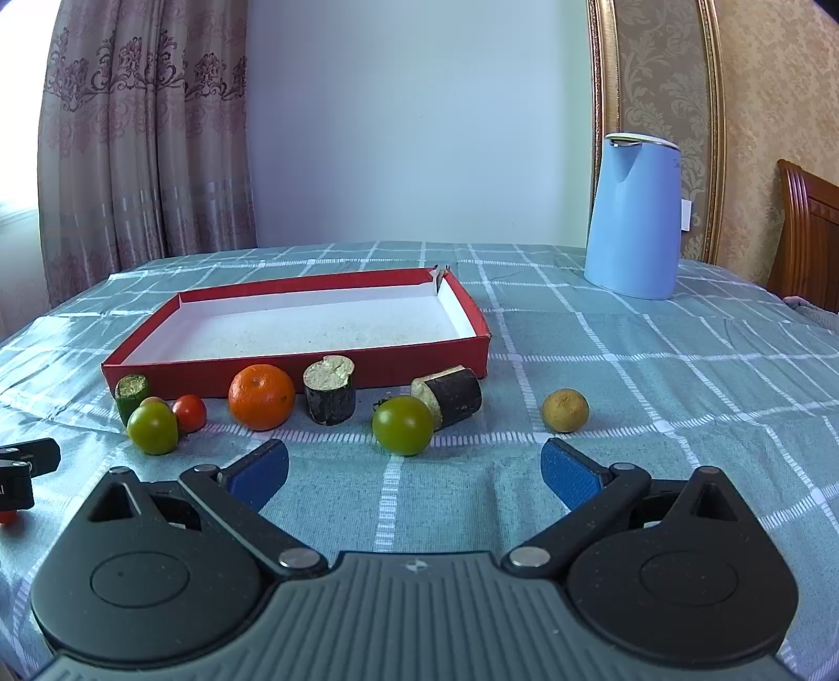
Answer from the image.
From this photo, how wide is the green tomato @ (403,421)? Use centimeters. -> ~3.4cm.
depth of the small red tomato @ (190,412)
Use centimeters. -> ~22.9cm.
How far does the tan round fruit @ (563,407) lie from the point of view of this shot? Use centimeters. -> ~23.0cm.
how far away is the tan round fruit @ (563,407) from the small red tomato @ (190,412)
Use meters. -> ~0.242m.
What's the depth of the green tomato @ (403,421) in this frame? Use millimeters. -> ~213mm.
